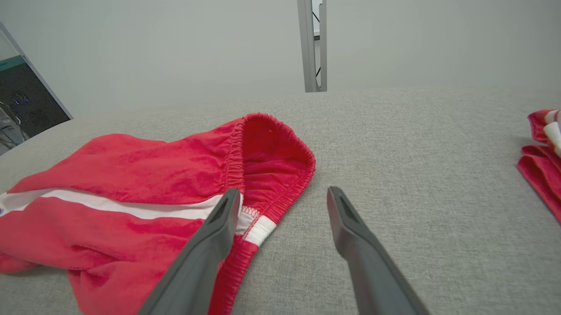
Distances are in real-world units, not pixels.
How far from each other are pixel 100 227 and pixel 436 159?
27.0 cm

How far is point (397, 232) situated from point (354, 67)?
530 mm

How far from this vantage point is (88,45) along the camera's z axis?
632mm

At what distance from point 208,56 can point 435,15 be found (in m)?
0.568

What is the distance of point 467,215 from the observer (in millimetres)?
146

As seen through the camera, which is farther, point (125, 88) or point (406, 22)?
point (125, 88)

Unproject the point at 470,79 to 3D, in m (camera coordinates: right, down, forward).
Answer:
(0.483, -0.194, 0.525)

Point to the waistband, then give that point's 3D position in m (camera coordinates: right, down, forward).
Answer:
[280, 145], at (0.002, -0.010, 0.183)

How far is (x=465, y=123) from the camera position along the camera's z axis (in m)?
0.231

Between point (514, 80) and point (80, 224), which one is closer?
point (80, 224)

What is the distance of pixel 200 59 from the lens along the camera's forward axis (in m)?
0.618

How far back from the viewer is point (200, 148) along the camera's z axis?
0.189 m

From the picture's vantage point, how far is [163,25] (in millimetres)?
574

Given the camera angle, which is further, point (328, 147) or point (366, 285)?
point (328, 147)

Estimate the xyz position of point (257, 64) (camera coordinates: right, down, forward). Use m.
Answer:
(-0.060, -0.258, 0.607)

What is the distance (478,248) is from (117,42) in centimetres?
86.5

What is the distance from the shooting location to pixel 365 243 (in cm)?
7.5

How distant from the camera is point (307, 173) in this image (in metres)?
0.179
